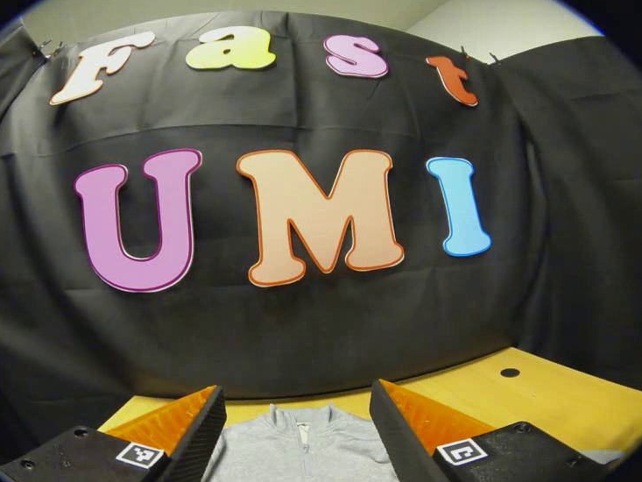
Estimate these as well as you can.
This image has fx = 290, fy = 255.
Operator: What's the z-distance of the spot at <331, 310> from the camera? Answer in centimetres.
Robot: 57.0 centimetres
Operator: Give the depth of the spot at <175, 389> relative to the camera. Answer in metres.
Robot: 0.487 metres
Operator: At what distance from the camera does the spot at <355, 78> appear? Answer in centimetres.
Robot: 62.6 centimetres
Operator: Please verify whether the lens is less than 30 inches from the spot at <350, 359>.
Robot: Yes
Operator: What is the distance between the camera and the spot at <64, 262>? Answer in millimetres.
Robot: 415 millimetres
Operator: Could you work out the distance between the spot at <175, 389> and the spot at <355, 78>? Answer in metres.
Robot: 0.977 metres
